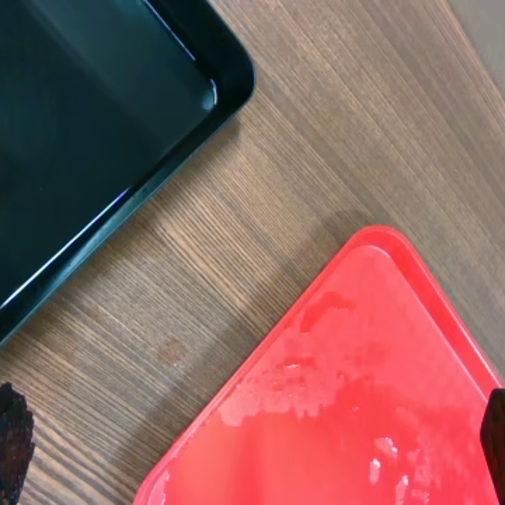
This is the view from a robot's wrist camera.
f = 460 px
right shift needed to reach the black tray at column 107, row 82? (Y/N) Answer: N
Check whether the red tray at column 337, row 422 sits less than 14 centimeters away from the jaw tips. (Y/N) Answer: N
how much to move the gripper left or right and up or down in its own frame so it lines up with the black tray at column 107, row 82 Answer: 3.6 inches left, then 1.8 inches up
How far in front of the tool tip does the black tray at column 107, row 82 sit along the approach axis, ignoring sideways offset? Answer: 8.8 inches
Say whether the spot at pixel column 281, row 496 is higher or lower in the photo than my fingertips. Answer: lower
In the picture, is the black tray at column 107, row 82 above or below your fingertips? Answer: above
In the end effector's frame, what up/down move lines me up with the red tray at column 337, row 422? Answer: 7.6 inches down
